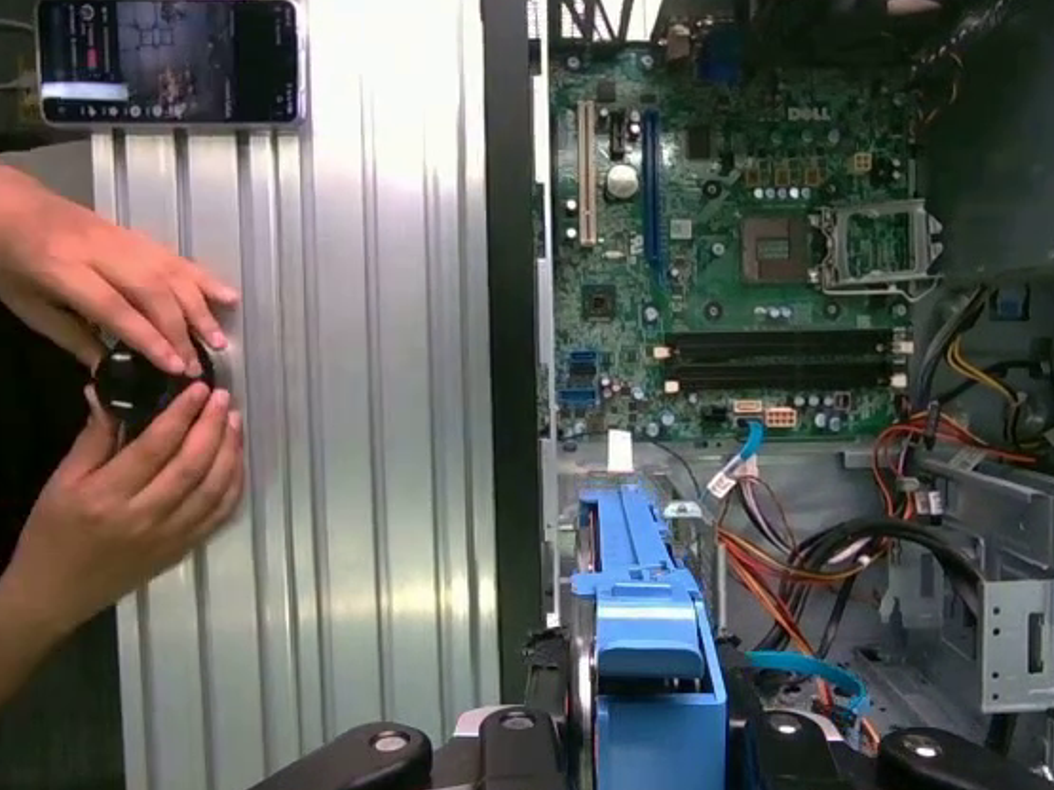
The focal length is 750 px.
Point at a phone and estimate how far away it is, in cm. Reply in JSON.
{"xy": [124, 63], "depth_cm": 46.5}
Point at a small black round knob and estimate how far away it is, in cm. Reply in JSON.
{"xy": [135, 388], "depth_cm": 43.8}
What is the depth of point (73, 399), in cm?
50.8
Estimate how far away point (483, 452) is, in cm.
49.2
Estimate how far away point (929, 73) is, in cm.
45.4
